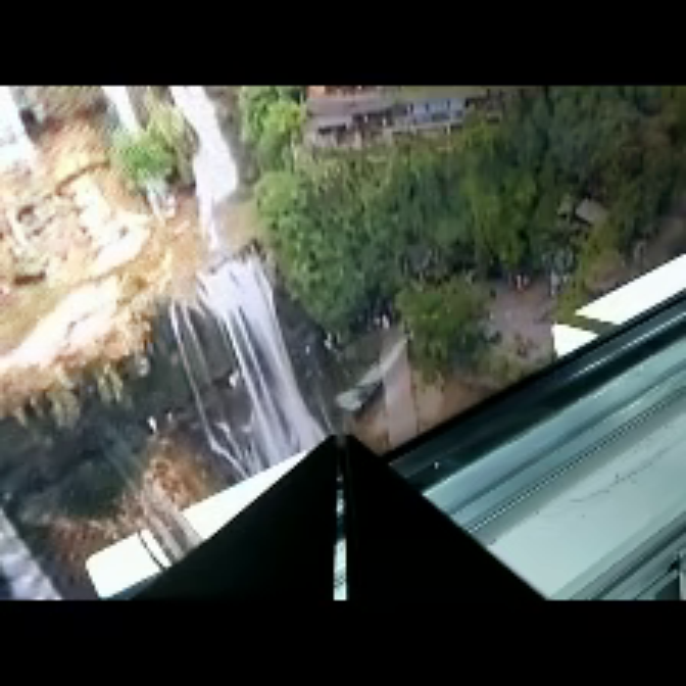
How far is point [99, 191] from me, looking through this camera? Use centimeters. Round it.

Around 26 centimeters.

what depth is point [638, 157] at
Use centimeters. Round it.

I'd estimate 39 centimeters.

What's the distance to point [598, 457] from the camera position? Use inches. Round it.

Roughly 17 inches.

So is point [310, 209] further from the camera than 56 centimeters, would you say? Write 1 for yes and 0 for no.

0

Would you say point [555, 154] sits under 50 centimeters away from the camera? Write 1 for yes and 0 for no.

1

